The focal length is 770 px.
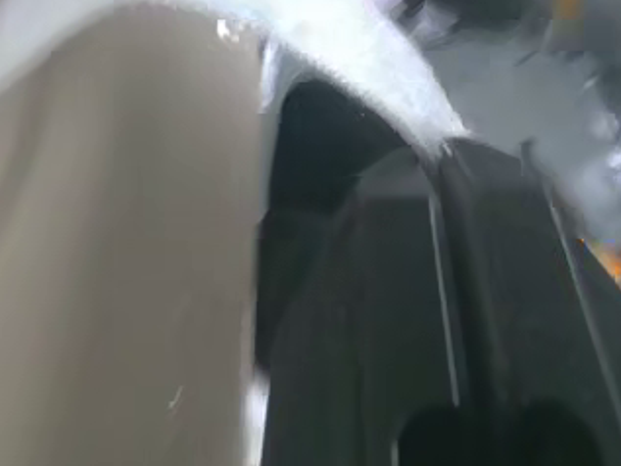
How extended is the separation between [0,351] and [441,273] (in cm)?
14.9

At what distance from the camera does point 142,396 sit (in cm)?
21.0

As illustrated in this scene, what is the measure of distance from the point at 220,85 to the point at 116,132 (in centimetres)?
6.9

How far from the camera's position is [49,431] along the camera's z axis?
188mm

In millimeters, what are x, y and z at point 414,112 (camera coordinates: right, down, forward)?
(11, -13, 84)

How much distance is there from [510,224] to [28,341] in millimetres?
154

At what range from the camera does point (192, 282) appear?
243 millimetres

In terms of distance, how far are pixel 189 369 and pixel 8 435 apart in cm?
5.7

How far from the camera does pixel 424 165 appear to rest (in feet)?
0.263

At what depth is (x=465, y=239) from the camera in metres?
0.068

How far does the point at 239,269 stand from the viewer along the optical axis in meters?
0.262

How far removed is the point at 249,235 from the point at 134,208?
0.049m

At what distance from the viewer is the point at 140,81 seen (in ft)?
0.886

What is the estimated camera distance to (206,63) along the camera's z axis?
307mm

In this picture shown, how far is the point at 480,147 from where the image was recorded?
0.079 m

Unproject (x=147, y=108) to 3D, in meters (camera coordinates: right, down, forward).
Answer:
(-0.056, -0.043, 0.266)

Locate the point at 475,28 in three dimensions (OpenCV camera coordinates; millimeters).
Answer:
(77, -96, 350)

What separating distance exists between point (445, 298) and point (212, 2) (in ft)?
0.139
